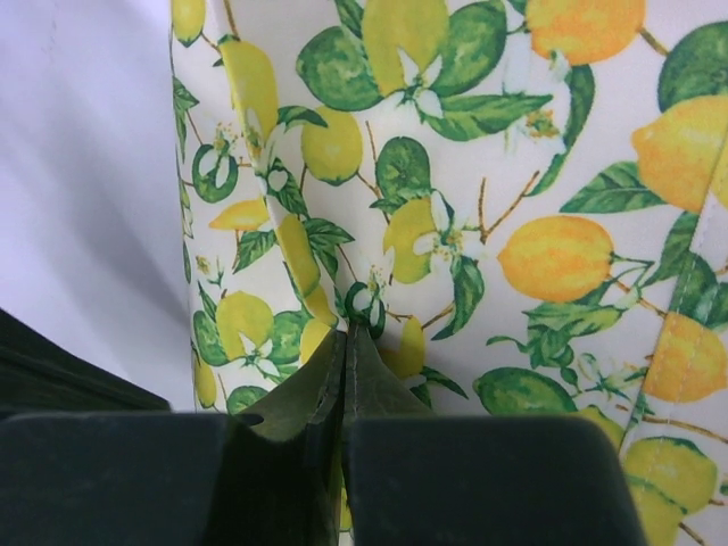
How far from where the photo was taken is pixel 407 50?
115 mm

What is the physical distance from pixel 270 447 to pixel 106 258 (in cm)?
19.8

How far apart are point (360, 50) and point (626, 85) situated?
65mm

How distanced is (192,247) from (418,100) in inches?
3.83

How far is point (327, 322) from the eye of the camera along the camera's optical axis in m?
0.143

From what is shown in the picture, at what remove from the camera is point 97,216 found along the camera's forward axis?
0.663 feet

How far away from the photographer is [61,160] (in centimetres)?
20.6

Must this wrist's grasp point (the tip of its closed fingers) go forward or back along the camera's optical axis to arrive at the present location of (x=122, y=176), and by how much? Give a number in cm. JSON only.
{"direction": "forward", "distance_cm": 3.9}

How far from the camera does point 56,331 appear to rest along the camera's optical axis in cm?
24.3

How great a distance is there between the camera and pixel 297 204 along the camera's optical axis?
0.454ft

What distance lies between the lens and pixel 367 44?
11.8 centimetres

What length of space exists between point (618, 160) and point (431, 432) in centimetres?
9.5

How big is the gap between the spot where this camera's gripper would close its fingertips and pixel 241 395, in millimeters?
51

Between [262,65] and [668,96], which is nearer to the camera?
[668,96]

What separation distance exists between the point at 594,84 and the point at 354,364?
8.4cm

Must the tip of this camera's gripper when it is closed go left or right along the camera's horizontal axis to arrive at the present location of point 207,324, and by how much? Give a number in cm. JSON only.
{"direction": "left", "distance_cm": 5.4}

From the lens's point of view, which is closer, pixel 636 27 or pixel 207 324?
pixel 636 27

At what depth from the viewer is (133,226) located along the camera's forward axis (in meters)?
0.191

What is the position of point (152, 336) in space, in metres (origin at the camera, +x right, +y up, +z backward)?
(-0.096, -0.027, -0.201)

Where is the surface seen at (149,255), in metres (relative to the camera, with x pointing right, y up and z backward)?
(-0.092, 0.009, -0.190)

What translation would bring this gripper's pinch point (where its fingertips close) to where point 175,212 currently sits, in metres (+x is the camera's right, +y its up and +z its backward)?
(-0.070, 0.044, -0.027)

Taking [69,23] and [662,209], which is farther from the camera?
[69,23]

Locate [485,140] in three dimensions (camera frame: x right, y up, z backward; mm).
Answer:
(30, 34, -113)

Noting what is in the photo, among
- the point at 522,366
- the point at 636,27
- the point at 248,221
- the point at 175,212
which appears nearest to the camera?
the point at 636,27

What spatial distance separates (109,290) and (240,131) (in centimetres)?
12.0

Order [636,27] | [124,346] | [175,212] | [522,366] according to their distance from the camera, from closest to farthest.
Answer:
[636,27] → [522,366] → [175,212] → [124,346]

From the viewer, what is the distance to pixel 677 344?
0.346 feet
